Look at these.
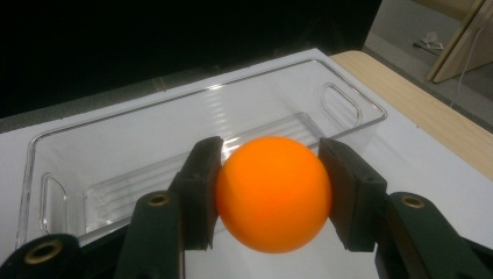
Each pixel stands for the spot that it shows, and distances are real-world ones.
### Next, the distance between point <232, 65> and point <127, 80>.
around 57 centimeters

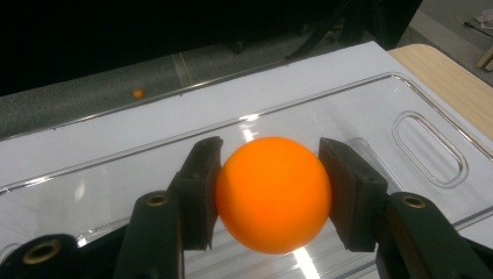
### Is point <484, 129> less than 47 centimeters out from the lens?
yes

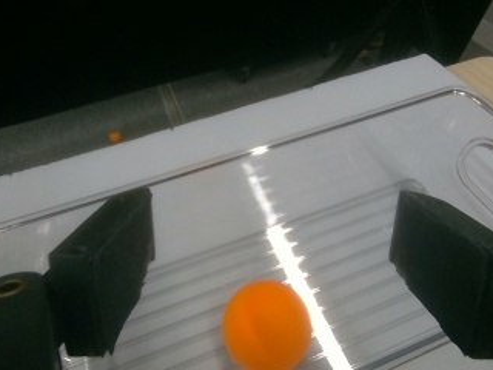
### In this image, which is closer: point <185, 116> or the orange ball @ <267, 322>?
the orange ball @ <267, 322>

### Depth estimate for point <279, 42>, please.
around 130 centimeters

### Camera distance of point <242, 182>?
around 23 centimeters

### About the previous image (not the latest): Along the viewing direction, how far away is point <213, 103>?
around 26 centimeters

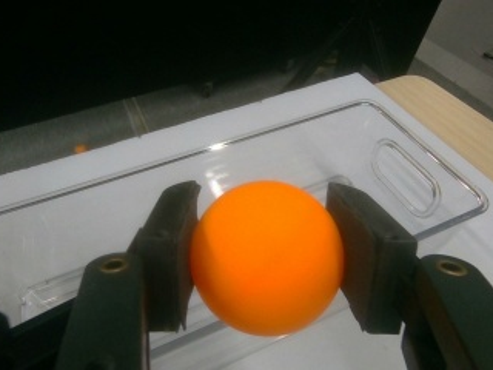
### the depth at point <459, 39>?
around 183 centimeters

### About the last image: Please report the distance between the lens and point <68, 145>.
around 117 centimeters

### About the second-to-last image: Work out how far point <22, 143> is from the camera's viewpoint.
around 117 centimeters

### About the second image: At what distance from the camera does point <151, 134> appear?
around 24 centimeters

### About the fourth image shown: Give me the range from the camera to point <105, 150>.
around 29 centimeters

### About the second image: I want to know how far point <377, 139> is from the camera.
around 22 centimeters

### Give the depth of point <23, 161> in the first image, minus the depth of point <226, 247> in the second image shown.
8 centimeters

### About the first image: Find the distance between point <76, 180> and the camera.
around 22 centimeters

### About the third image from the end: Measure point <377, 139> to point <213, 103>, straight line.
around 16 centimeters

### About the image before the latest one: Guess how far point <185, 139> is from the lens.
around 26 centimeters

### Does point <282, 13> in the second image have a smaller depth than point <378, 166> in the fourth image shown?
no

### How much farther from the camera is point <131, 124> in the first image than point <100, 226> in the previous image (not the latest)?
14 centimeters

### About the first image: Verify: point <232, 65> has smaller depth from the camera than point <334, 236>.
no

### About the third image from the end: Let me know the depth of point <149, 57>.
around 120 centimeters

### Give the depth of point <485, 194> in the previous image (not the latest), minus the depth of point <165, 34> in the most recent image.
-92 centimeters

